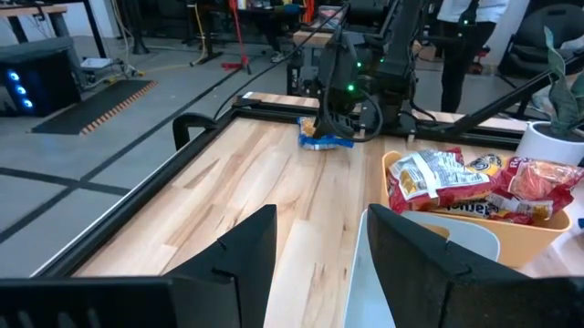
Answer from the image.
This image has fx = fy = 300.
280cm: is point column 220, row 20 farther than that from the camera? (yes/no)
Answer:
Yes
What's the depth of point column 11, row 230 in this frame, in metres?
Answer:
Looks like 1.615m.
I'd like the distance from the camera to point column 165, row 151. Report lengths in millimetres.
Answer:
Approximately 2385mm.
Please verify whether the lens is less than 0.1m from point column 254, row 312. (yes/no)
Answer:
Yes
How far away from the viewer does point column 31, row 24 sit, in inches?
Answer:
128.8in, roughly.
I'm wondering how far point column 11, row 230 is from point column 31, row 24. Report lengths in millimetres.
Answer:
roughly 2905mm
